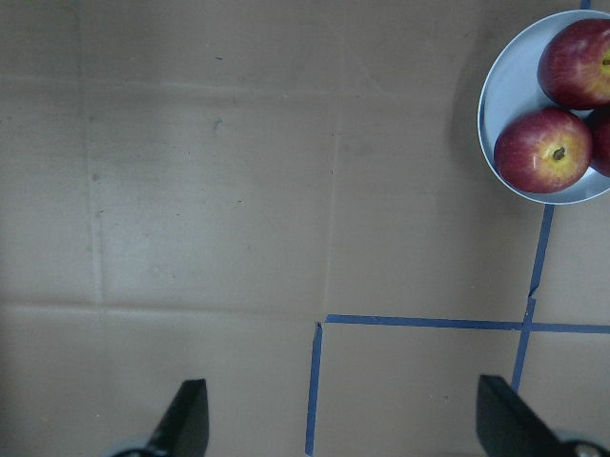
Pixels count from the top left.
Determine the axial distance between the fingertips and the dark apple seen at <543, 149>.
23.9 cm.
gripper-frame offset to the plate seen at <511, 92>?
Right by 18.5 cm, up by 16.3 cm, forward by 29.2 cm.
To point my fingers straight at the dark apple seen at <543, 149>, up or down in my image?
Up.
Could you work out how far sideways the hand needs to shift to line up with the dark apple seen at <543, 149>?
Right by 19.2 cm.
